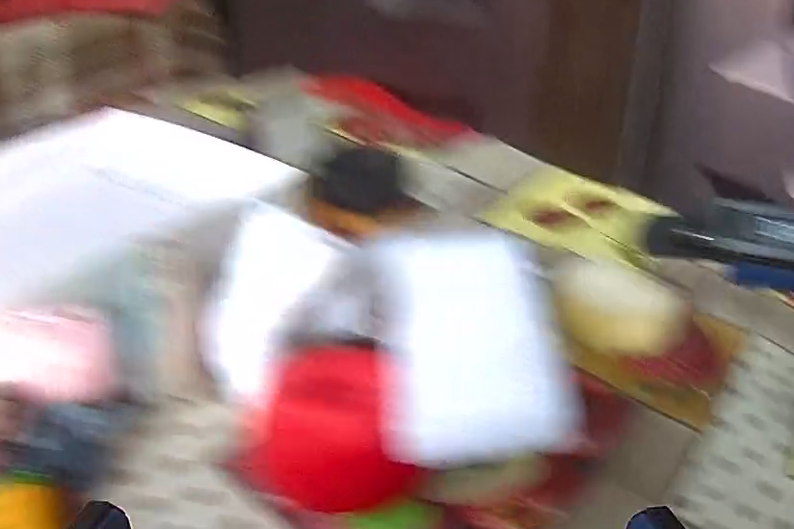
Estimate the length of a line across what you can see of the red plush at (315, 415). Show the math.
Real span ≈ 6.0 cm
Endpoints: (297, 351), (344, 512)
Apparent span = √((344 - 297)² + (512 - 351)²) = 168 px
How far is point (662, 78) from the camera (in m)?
0.58
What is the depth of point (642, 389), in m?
0.28
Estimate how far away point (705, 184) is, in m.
0.60
